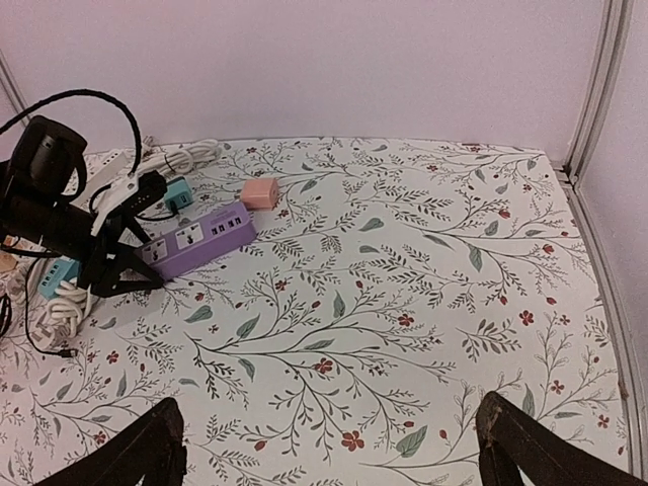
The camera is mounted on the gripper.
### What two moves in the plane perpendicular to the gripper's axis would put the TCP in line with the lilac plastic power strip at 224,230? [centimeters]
12.0 centimeters to the left / 6.9 centimeters down.

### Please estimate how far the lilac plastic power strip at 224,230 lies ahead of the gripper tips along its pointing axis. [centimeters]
30.7 centimeters.

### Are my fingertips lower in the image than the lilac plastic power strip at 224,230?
Yes.

